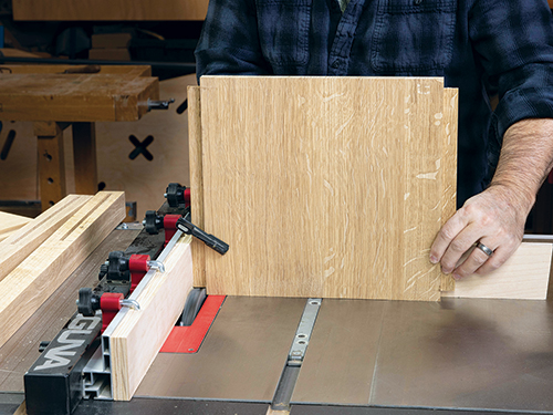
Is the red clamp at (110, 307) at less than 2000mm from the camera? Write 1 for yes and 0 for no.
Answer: 1
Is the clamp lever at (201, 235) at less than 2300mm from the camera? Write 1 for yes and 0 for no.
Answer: 1
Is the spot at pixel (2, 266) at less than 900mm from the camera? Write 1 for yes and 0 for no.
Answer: 0
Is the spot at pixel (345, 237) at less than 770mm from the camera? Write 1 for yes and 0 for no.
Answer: 0
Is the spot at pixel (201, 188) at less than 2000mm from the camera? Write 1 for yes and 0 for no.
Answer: 1
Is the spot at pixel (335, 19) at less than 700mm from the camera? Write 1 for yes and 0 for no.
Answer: 0
